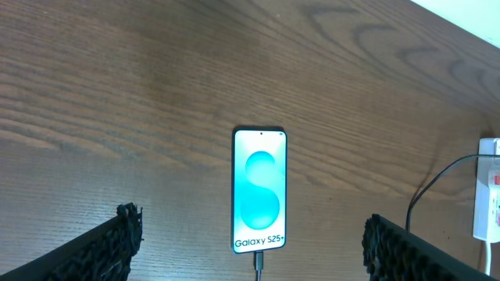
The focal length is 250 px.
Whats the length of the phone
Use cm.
16 cm
